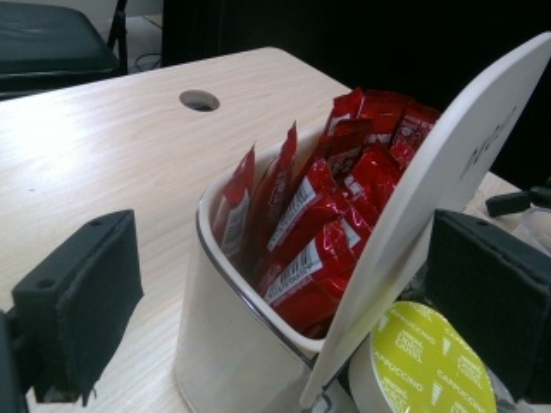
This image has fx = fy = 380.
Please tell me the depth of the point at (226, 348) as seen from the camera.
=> 141 mm
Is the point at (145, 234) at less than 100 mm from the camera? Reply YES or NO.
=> NO
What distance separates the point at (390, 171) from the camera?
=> 168 mm
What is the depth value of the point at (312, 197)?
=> 139 mm
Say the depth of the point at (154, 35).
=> 1791 mm
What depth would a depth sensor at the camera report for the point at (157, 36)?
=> 1794 mm
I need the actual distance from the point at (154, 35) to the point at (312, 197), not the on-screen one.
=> 1952 mm
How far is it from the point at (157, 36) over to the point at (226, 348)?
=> 1960 mm
